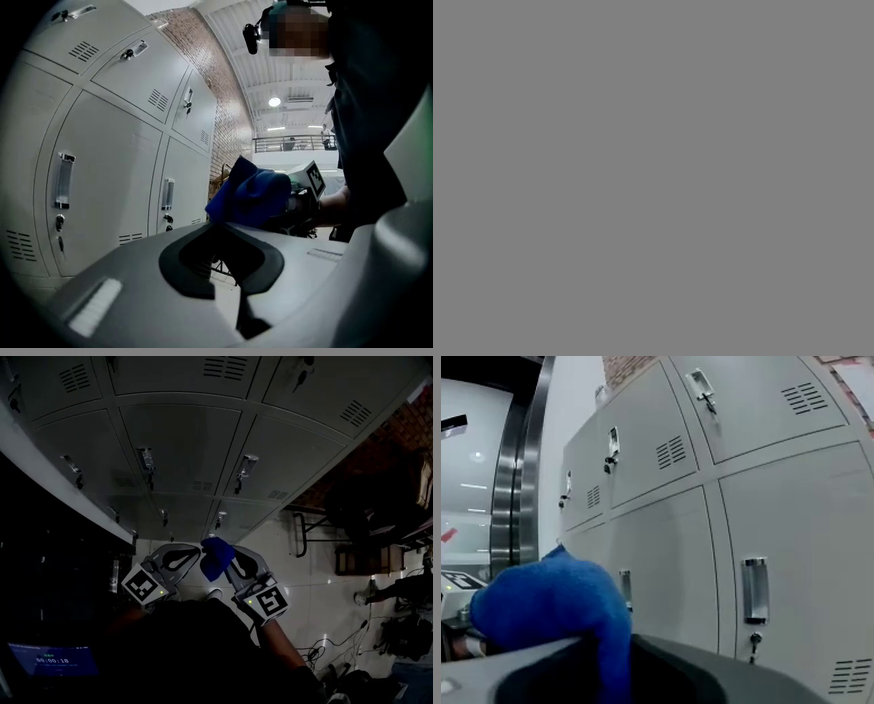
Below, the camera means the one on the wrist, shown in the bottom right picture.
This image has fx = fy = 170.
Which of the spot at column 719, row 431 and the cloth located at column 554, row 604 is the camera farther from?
the spot at column 719, row 431
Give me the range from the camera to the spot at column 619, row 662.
8.0 centimeters
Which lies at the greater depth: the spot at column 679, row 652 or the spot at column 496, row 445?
the spot at column 496, row 445
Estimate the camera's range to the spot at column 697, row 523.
33.7 centimeters
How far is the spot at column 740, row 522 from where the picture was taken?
29.4 centimeters
